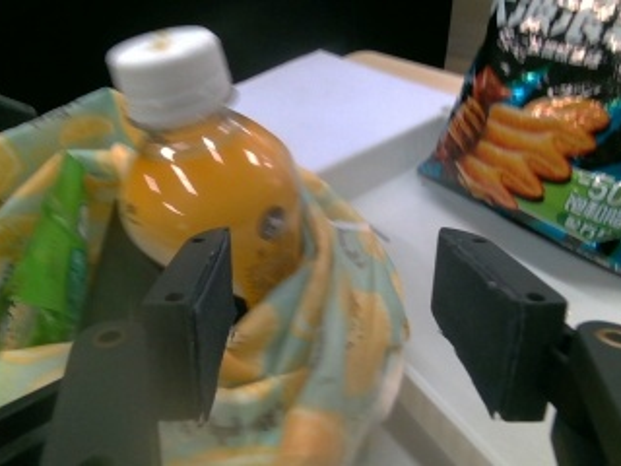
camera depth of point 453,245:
91 mm
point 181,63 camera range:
106 mm
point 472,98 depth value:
251 mm
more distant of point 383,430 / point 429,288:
Point 429,288
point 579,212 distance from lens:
215 mm
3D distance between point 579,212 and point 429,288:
84 mm
